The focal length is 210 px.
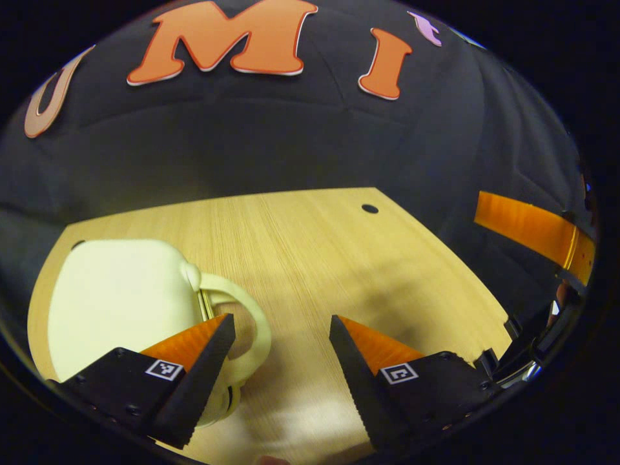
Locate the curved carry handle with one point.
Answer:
(254,323)

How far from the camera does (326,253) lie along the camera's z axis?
0.355 meters

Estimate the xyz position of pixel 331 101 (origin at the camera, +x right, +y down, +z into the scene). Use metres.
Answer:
(0.061, -0.343, 0.384)

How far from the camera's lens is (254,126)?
361 millimetres

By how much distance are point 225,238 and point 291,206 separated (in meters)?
0.175

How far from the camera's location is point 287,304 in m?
0.261

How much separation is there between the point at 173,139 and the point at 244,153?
15.8cm

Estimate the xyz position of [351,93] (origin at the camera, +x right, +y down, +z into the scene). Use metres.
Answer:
(0.112, -0.377, 0.385)

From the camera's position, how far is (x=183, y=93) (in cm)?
23.1

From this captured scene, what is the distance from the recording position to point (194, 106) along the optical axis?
0.262 m

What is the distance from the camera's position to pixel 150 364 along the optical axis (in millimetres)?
51

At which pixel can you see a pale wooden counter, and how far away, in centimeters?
[318,258], 34.1 centimeters

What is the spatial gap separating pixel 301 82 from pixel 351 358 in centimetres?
48.8

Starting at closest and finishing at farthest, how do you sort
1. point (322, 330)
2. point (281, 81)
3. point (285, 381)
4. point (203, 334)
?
1. point (203, 334)
2. point (285, 381)
3. point (322, 330)
4. point (281, 81)

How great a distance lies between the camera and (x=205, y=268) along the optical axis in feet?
0.941

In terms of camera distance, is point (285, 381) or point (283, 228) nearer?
point (285, 381)

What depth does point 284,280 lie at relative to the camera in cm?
29.3

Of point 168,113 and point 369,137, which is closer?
point 168,113

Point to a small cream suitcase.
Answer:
(121,304)

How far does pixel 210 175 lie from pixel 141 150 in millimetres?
170
